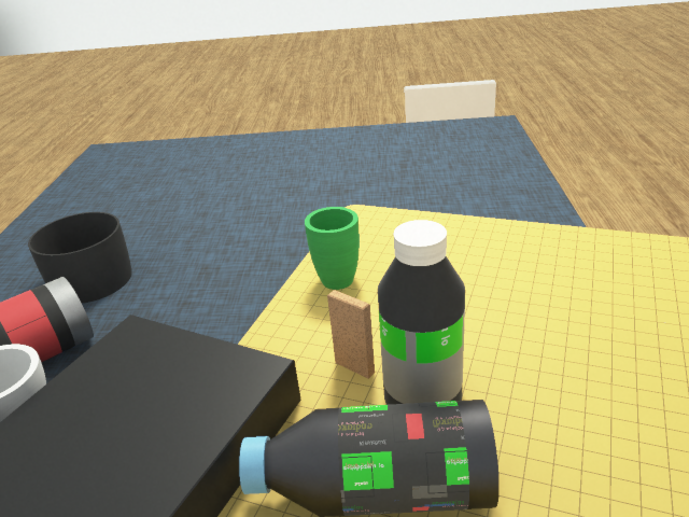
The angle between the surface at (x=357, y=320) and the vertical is 0°.
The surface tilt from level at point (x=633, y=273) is 0°.
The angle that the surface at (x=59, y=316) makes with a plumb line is 30°.
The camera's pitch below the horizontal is 32°.
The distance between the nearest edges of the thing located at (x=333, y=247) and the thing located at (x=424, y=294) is 107 mm.
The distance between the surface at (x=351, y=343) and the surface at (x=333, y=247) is 100 mm.
